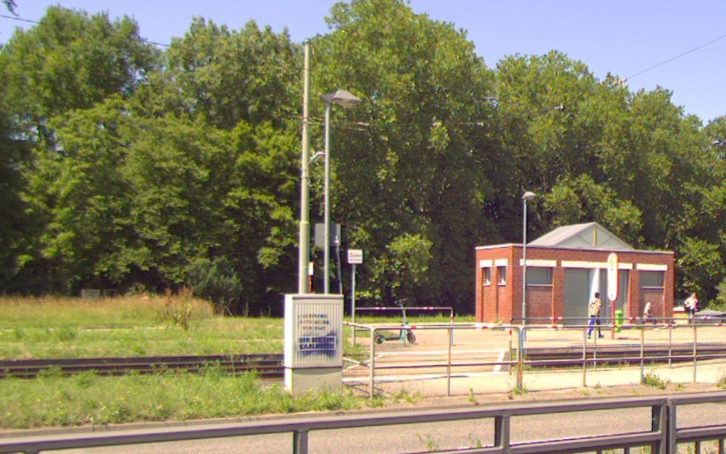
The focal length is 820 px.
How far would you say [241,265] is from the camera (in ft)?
180

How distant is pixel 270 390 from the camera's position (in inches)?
450

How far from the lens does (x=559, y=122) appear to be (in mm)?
66372

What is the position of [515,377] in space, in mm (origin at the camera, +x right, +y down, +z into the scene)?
(2419, 2294, 12704)

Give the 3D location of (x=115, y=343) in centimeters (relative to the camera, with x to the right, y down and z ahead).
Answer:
(-551, 257, 1962)

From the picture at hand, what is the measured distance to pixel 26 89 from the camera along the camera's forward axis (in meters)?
68.7

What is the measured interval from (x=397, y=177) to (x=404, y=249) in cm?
466

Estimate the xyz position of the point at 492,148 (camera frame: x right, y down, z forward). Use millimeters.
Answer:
(10948, -6337, 68253)

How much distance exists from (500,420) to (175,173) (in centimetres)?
4297

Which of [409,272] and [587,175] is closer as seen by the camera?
[409,272]

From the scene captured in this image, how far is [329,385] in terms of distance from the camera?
1160 centimetres

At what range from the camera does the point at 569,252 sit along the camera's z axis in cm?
3306

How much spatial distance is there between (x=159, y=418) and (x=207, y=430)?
0.68m

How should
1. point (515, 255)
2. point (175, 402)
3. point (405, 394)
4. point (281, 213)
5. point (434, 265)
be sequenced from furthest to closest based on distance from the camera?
1. point (434, 265)
2. point (281, 213)
3. point (515, 255)
4. point (405, 394)
5. point (175, 402)

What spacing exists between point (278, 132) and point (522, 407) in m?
46.0

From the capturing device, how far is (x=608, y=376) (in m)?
14.0

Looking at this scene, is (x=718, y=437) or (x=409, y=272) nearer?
(x=718, y=437)

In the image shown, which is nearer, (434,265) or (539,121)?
(434,265)

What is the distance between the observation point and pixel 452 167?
61.4m

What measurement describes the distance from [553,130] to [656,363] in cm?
5422

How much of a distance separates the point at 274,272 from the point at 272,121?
12467 millimetres

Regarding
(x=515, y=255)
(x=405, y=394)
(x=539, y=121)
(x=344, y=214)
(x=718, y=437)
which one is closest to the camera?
(x=718, y=437)

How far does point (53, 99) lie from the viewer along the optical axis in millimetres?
69777
